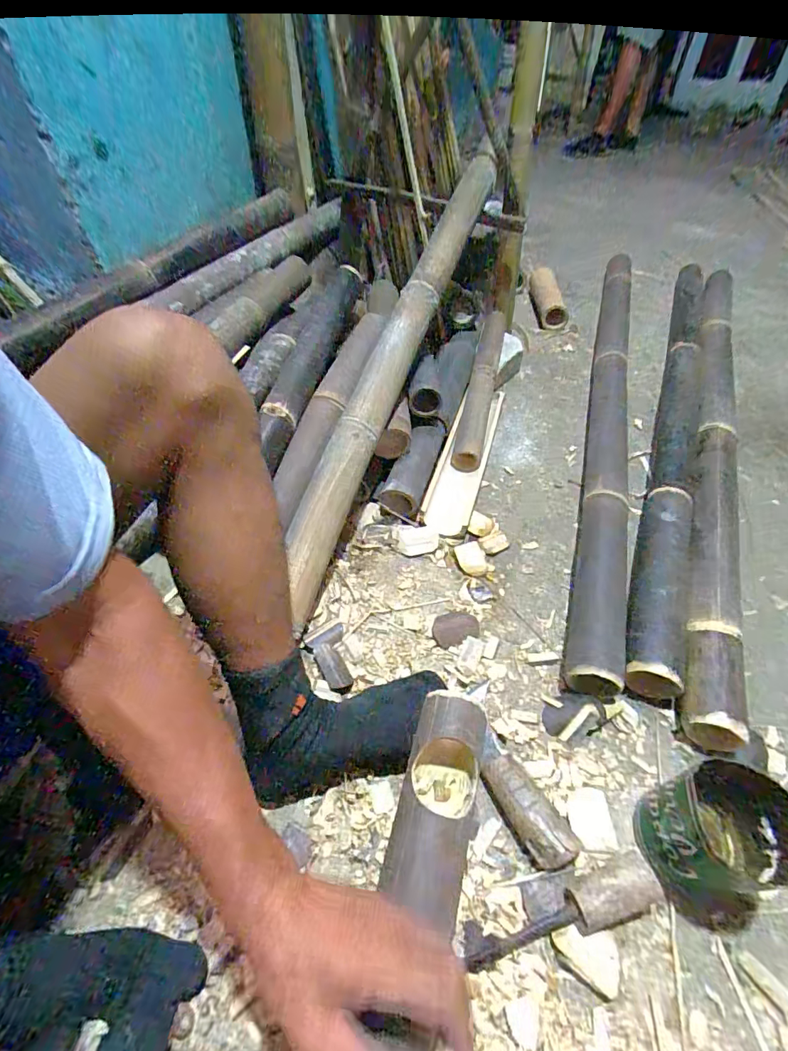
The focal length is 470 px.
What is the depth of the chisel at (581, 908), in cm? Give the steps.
Opposite edges: (464, 966), (654, 874)
Actual size ≈ 20.3 cm
Apparent size = √((654 - 464)² + (966 - 874)²) = 211 px
Distance = focal length × actual size / apparent size = 470 × 20.3 / 211 = 45.2 cm
